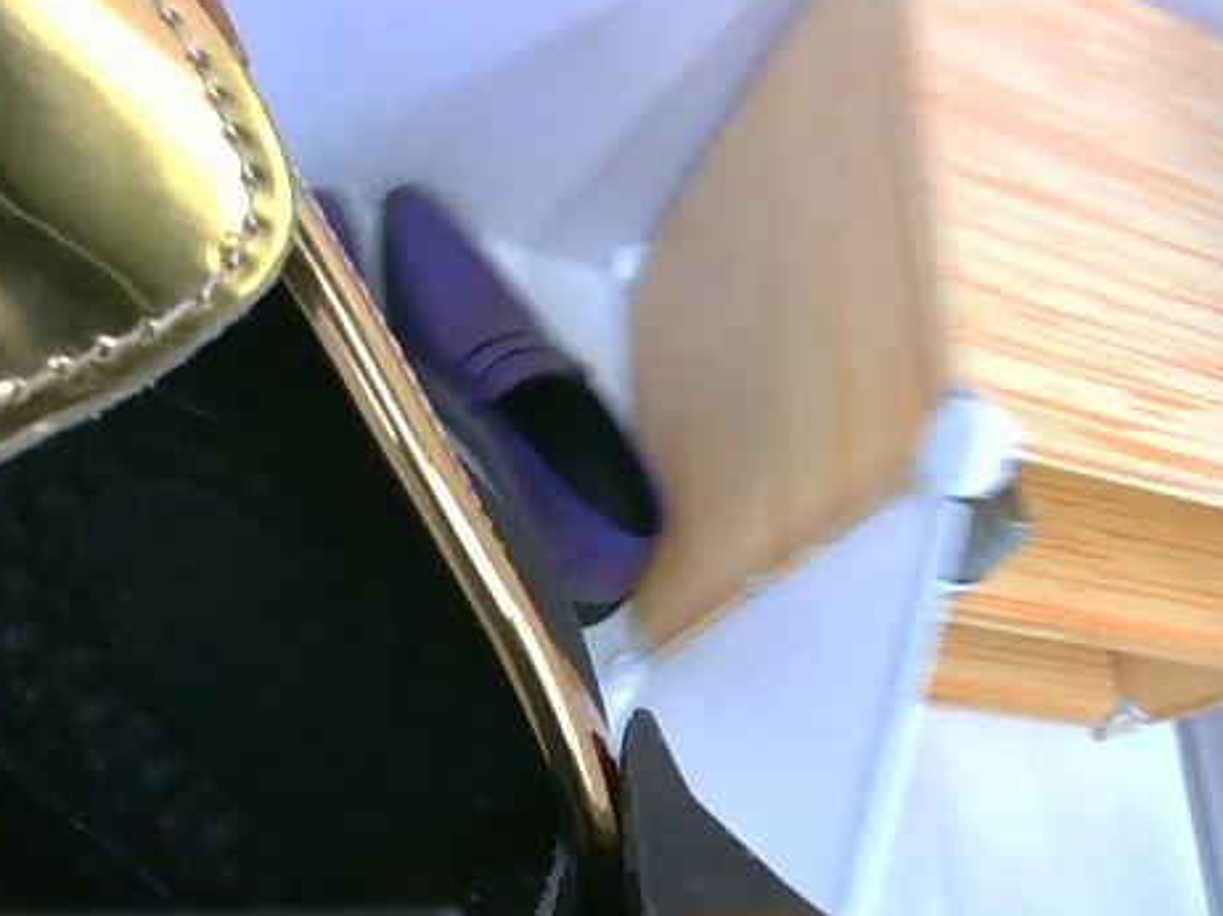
> What is the depth of the purple shoe at <588, 493> relative to the gold shoe at <154, 655>, as seen from the camera: farther or closer?
(a) farther
(b) closer
a
> Is the purple shoe at <588, 493> less than 4 cm wide from edge to edge?
(a) No
(b) Yes
a
> In this image, would the gold shoe at <154, 655> be right or left of the purple shoe at <588, 493>?
(a) right
(b) left
b
